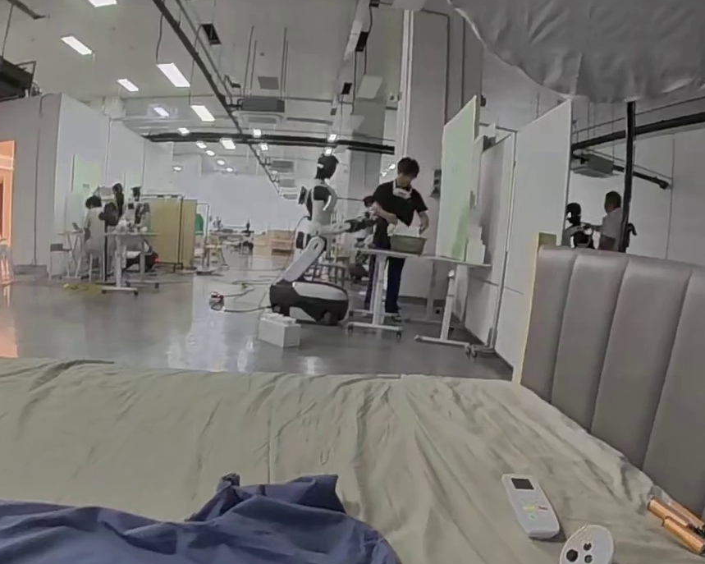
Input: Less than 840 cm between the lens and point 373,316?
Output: yes
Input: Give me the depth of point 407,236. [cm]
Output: The range from the camera to point 407,236 is 431.1 cm.
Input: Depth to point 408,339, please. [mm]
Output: Point 408,339 appears at a camera distance of 3910 mm.
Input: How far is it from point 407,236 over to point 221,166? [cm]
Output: The Euclidean distance from point 407,236 to point 221,166 measures 403.4 cm.
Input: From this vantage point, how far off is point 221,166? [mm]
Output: From the lens, point 221,166 is about 7105 mm away.
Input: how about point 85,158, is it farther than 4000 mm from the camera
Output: yes
